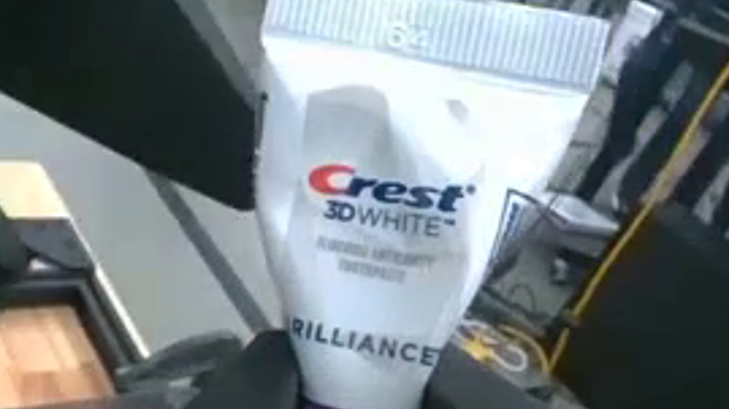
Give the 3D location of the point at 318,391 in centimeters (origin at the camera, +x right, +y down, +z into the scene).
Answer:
(-0.5, 2.0, 9.3)

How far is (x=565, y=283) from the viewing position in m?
3.096

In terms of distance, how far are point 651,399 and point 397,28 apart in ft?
8.126

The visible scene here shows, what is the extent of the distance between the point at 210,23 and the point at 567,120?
5.9 cm

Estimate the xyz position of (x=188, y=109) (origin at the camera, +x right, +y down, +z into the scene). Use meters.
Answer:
(-0.027, -0.014, 0.130)

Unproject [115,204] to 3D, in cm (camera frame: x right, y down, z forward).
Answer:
(-69.3, 0.0, 237.3)

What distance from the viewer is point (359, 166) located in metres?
0.093

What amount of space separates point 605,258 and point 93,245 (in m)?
1.348

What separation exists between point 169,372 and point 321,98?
1.610ft

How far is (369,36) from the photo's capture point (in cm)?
9.6

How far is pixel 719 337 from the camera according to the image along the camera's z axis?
2.229 meters

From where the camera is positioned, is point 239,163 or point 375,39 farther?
point 239,163

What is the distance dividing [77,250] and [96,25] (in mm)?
545

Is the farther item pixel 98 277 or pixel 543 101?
pixel 98 277

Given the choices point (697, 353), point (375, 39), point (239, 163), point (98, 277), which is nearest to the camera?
point (375, 39)

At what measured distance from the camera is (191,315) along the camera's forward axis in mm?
2113

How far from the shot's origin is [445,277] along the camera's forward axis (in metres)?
0.094

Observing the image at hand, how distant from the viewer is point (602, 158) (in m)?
3.719

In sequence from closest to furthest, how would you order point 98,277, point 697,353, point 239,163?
point 239,163 → point 98,277 → point 697,353

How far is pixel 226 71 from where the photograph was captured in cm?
12.7

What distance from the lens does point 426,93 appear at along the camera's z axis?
0.095m
